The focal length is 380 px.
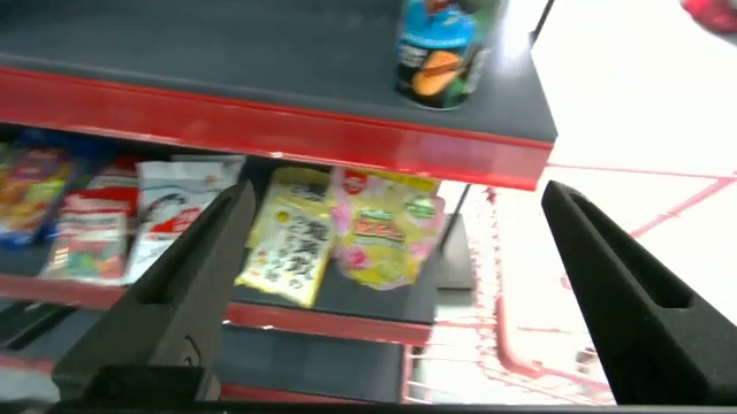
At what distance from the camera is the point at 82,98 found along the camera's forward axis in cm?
29.0

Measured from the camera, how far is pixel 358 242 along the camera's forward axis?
60.1 cm

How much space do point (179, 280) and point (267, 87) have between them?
23.8 cm

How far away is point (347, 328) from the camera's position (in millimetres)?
643

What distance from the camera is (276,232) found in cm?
67.6

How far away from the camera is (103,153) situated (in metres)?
0.757

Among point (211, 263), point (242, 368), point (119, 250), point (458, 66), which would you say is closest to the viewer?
point (211, 263)

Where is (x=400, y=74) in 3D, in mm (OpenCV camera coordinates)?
(26, -99, 286)

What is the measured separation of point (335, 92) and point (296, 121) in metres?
0.038

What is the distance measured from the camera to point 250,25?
353 millimetres

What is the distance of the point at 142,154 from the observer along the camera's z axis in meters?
0.772

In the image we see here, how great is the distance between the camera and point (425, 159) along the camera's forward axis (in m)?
0.295

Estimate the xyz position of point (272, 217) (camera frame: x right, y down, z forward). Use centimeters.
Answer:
(-16.8, 2.0, 69.2)

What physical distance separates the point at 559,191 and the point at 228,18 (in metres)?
0.352

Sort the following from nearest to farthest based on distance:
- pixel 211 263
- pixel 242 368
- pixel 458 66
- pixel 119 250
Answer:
pixel 211 263
pixel 458 66
pixel 119 250
pixel 242 368

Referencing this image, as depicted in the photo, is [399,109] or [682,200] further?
[682,200]

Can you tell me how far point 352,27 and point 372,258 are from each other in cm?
35.3

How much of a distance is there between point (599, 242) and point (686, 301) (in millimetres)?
21

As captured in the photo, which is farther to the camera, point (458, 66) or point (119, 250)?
point (119, 250)

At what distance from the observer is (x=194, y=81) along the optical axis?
291 mm

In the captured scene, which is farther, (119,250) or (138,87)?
(119,250)

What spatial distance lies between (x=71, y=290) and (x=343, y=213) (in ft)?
1.552

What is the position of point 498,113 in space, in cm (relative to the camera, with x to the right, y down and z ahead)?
(10.3, -7.3, 29.7)
